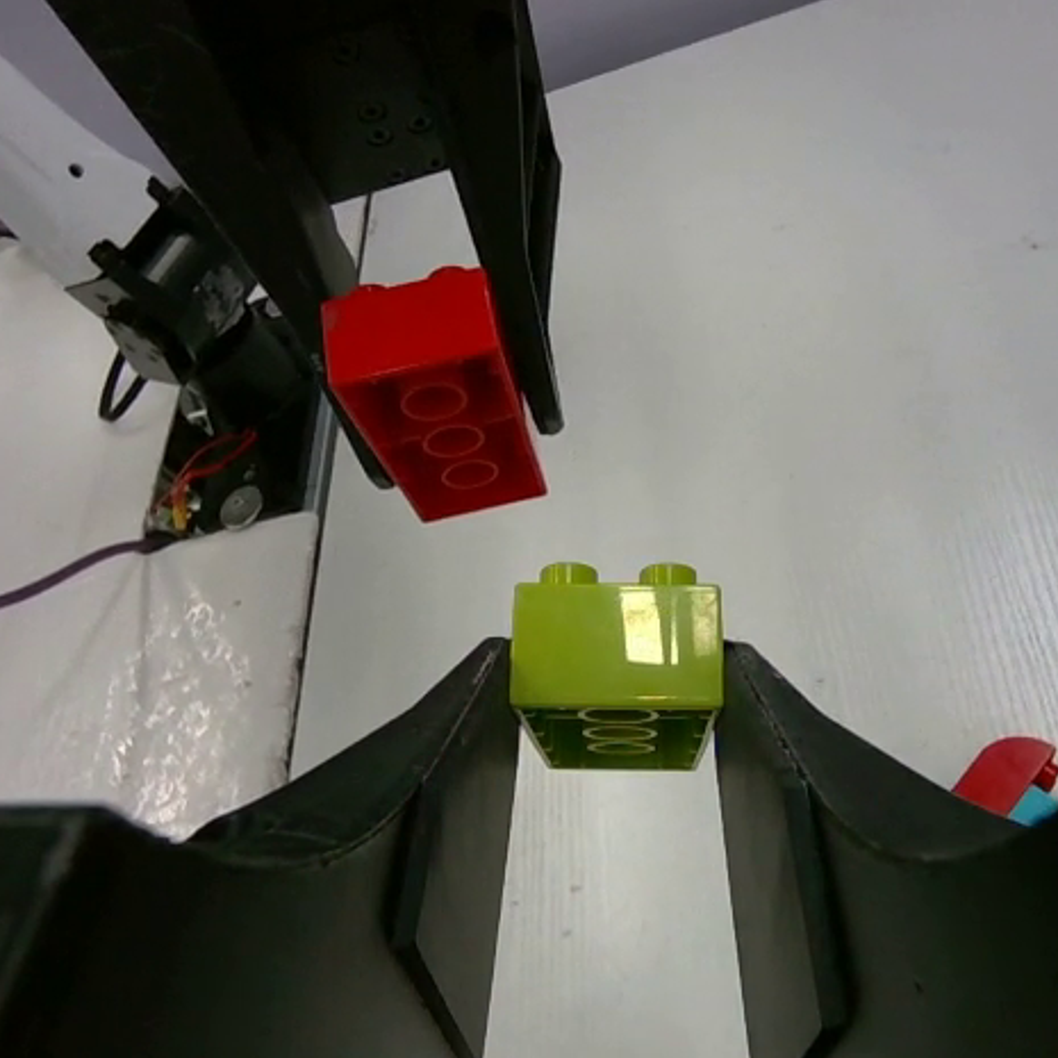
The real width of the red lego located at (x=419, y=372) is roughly 32 mm.
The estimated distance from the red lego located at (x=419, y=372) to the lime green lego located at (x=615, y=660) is 69 mm.
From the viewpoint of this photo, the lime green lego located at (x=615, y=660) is 133 mm away.
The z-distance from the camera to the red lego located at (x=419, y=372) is 166 mm.
